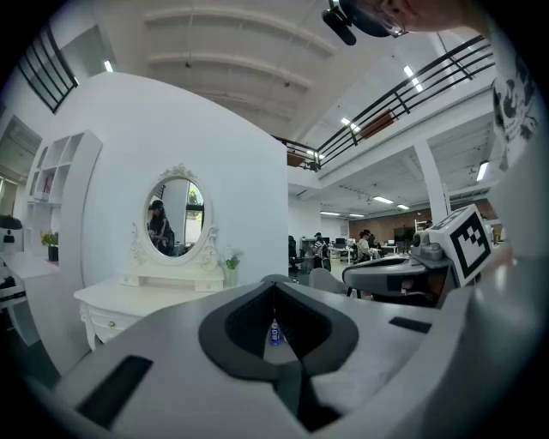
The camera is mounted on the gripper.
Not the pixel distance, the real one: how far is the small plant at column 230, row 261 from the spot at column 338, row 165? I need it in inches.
Approximately 123.3 inches

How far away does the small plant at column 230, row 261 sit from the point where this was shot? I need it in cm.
Approximately 79.7 centimeters

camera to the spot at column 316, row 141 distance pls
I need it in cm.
Approximately 438.4 centimeters

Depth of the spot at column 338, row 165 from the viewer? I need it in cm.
Approximately 281.9 centimeters

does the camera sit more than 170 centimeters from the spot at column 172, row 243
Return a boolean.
False

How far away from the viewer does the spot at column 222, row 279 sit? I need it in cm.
Approximately 73.4 centimeters

